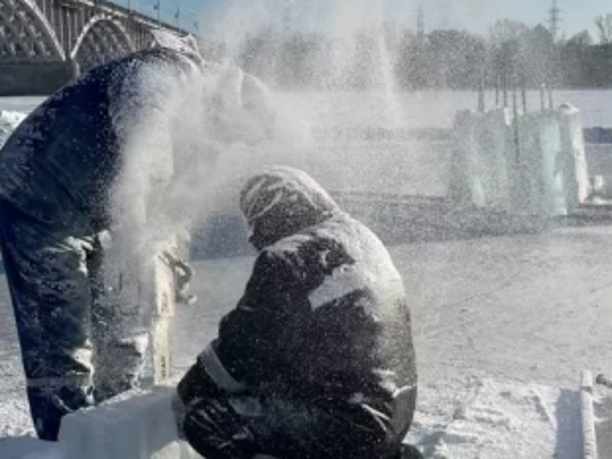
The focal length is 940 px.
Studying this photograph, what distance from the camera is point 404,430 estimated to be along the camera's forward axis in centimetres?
341

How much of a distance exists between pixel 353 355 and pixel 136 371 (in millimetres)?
1755

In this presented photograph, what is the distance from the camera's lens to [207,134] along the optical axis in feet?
14.9

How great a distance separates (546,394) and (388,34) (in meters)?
9.08

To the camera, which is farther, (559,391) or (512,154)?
(512,154)

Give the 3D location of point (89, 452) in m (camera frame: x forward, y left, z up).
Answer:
(3.33, 0.78, -0.80)

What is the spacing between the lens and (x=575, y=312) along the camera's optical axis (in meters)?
7.39

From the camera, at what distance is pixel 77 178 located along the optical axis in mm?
4144

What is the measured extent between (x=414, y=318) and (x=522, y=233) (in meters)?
4.45

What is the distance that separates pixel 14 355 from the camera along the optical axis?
6.23 meters

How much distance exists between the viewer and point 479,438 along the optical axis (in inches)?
130

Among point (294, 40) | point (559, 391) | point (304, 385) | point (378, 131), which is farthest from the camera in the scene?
point (378, 131)

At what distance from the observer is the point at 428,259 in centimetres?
951

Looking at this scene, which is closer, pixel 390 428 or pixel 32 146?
pixel 390 428

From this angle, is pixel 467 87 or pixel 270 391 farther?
pixel 467 87

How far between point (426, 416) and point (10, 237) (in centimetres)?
230

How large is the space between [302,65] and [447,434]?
6979 millimetres

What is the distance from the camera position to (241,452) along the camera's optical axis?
3.30m

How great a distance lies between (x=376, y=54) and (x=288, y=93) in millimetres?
4142

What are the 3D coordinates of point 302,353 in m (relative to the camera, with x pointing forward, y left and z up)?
(3.17, 0.01, -0.42)

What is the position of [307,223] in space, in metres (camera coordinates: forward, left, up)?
(3.54, -0.01, 0.02)

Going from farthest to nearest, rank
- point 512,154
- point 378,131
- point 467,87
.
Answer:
point 378,131 → point 467,87 → point 512,154

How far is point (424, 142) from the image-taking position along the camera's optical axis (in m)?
23.8
